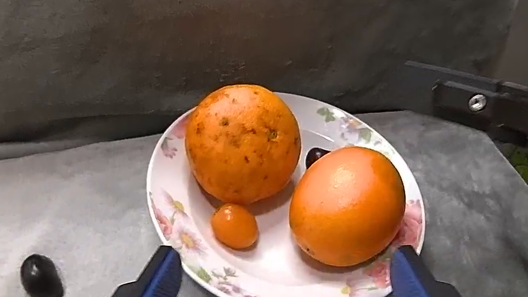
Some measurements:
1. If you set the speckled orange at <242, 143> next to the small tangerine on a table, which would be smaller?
the small tangerine
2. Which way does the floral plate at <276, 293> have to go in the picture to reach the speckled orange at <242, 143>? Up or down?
up
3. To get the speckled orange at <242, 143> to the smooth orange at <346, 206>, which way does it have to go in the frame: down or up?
down
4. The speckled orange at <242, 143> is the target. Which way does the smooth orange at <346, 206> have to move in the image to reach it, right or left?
left
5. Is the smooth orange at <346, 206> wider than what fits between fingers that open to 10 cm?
no
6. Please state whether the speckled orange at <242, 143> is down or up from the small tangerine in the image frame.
up
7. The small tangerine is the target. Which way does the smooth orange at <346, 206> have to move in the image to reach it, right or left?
left
